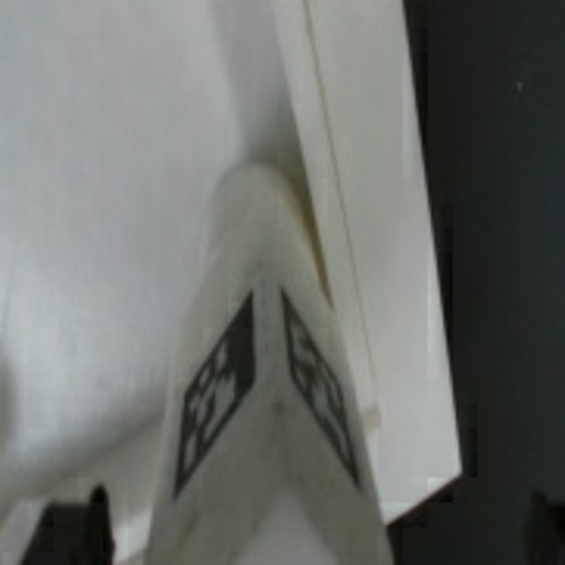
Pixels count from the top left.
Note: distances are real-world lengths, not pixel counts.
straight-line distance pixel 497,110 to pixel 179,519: 4.7 inches.
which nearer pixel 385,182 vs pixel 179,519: Pixel 179,519.
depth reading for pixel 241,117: 5.6 inches.
